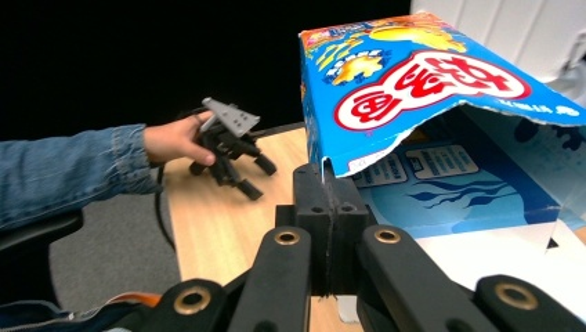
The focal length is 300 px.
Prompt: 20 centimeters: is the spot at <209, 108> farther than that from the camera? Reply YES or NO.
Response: YES

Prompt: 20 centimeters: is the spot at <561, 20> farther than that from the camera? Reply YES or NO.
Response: YES

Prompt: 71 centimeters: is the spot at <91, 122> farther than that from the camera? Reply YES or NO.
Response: YES

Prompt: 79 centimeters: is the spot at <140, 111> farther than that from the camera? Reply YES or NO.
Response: YES

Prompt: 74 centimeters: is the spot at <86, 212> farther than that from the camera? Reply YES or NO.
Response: YES

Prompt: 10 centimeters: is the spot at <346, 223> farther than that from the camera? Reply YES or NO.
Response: NO

